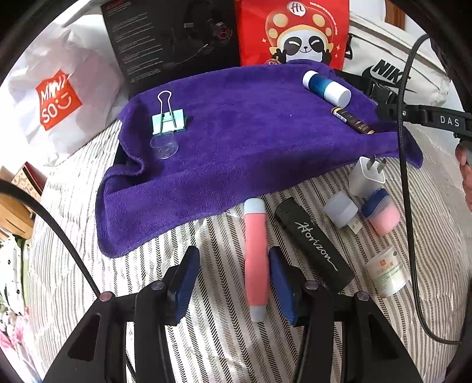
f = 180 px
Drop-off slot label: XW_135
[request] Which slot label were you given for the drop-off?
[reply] XW_135
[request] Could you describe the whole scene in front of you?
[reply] A purple towel partly covers a table with a pale striped surface, and a pink tube with white ends lies near your dark gripper fingers. Several small items, including a black case and a white plug, are scattered to the right. Bags and a red item with a cartoon panda face sit along the back.
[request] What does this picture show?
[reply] It shows your gripper reaching over a striped tabletop with a purple towel, a pink tube and various small items.
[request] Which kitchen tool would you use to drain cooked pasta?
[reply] A colander
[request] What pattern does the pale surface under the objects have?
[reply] Thin dark stripes
